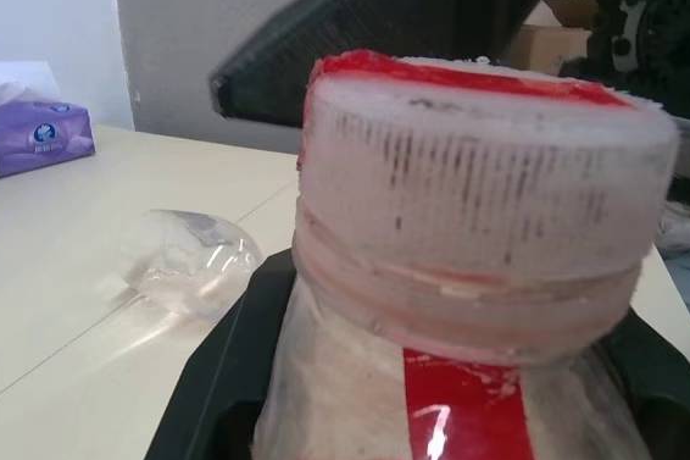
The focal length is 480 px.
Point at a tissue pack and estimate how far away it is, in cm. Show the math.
Pixel: (28, 136)
Edges: (26, 102), (41, 166)
Span in the image = √((41 - 26)² + (166 - 102)²) = 66 px
Actual span ≈ 7.5 cm
Depth = focal length × actual span / span in the image = 480 × 7.5 / 66 = 54.5 cm
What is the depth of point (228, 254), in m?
0.307
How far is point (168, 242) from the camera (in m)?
0.309
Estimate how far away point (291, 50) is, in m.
0.073
